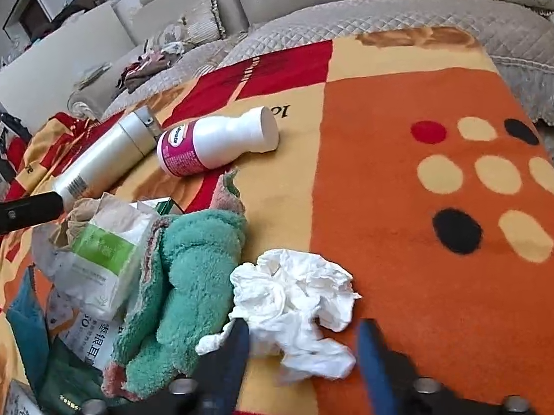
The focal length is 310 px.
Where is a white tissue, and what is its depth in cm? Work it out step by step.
Pixel: (289, 290)
Edges: (293, 381), (296, 251)
Size in the image = √((296 − 293)² + (381 − 251)²) = 130 px
Physical size ≈ 6.4 cm
Depth = focal length × physical size / size in the image = 310 × 6.4 / 130 = 15.3 cm
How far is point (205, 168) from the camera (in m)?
0.27
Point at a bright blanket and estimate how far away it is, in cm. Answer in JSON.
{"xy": [408, 168], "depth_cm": 19.5}
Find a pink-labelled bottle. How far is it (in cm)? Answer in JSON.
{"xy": [205, 143], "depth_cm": 24.4}
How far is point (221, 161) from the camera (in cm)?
25.8
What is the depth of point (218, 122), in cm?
24.3
